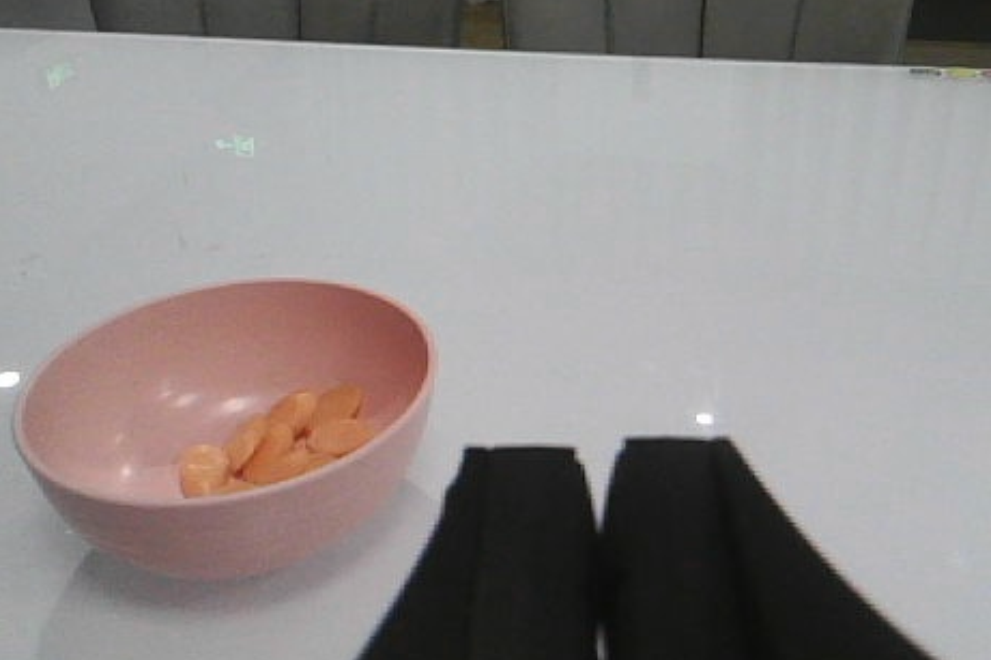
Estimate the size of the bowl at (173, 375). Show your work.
Actual span ≈ 12.3 cm
Opposite edges: (38, 479), (432, 380)
Apparent span = √((432 - 38)² + (479 - 380)²) = 406 px
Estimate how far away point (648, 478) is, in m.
0.110
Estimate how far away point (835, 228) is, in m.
0.601
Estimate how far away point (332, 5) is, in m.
1.397
